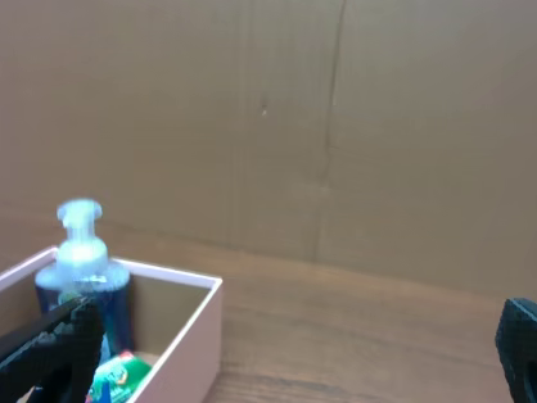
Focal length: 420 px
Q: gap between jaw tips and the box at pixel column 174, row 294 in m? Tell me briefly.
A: 0.345 m, roughly.
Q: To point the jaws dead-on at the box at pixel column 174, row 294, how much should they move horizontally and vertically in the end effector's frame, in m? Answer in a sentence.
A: Go 0.120 m left and 0.209 m down.
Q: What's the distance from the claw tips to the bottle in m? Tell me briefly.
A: About 0.338 m straight-line.
